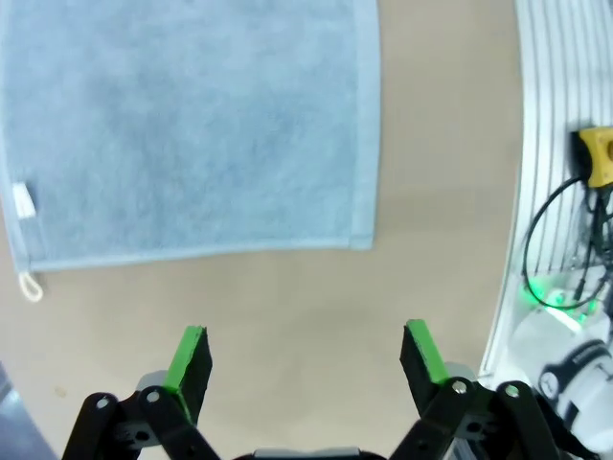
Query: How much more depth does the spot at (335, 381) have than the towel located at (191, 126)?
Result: 8.0 centimetres, approximately.
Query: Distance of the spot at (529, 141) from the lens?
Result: It's roughly 39.4 centimetres from the lens.
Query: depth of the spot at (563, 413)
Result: Looks like 34.1 centimetres.
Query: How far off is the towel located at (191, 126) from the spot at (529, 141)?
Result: About 42.2 centimetres.
